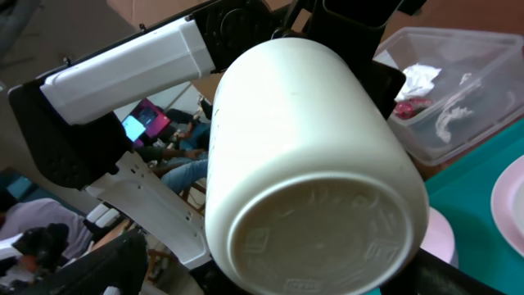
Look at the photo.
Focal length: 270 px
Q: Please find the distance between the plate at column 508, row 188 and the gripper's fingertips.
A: 37.5 cm
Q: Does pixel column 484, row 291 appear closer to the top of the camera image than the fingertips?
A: no
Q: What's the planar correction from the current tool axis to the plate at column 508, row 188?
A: right: 29.9 cm, down: 10.7 cm
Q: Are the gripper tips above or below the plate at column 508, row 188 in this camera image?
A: below
